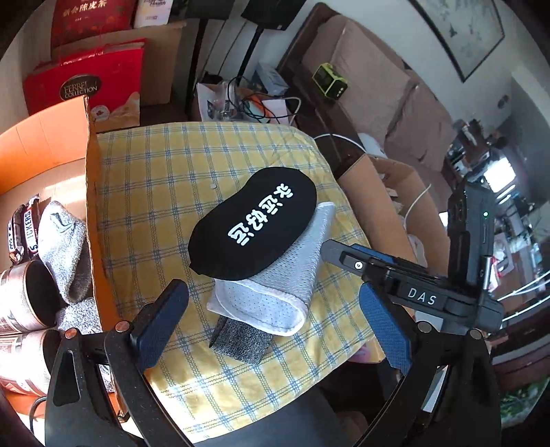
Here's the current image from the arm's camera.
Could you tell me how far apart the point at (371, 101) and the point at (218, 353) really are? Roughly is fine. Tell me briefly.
107 cm

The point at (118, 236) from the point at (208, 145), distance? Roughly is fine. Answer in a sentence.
The distance is about 18 cm.

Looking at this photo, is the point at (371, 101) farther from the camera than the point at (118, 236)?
yes

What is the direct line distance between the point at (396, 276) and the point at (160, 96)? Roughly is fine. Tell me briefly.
Best guess: 70 cm.

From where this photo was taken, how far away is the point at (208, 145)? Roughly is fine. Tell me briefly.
Roughly 29 cm.

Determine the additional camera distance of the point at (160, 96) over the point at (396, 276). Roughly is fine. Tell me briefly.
By about 38 cm.

